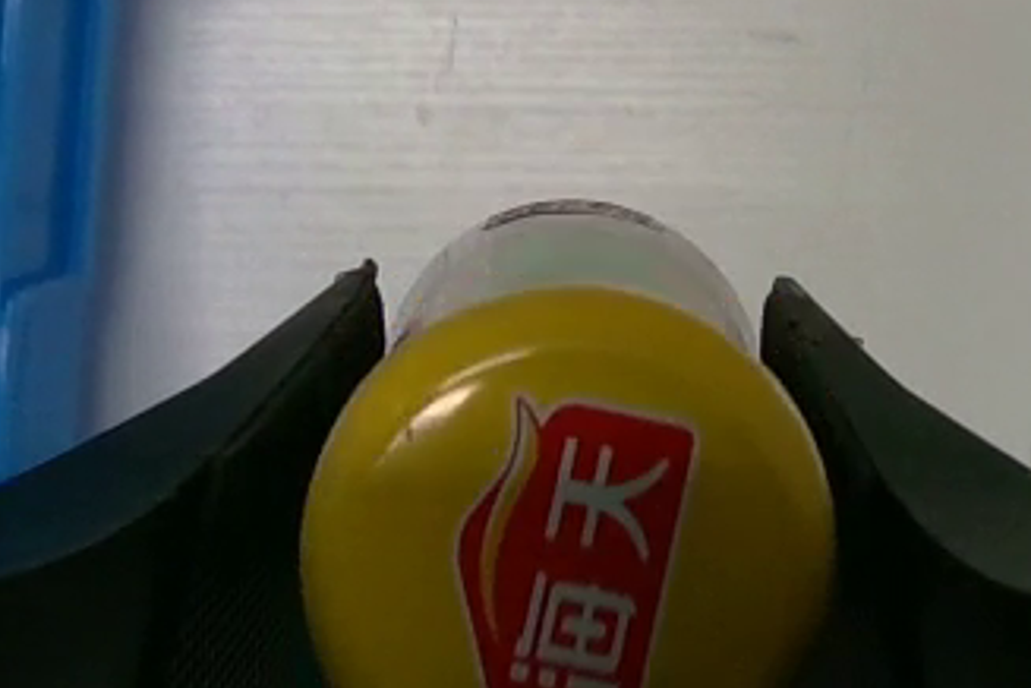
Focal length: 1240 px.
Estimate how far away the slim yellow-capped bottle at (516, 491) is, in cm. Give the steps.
Physical size ~ 3.6 cm
Edges: (349, 408), (811, 639)
Size in the image = sqrt((811 - 349)**2 + (639 - 408)**2) = 517 px
Distance = focal length * physical size / size in the image = 1240 * 3.6 / 517 = 8.6 cm
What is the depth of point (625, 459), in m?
0.08
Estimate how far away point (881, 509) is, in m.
0.08
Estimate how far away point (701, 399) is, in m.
0.08
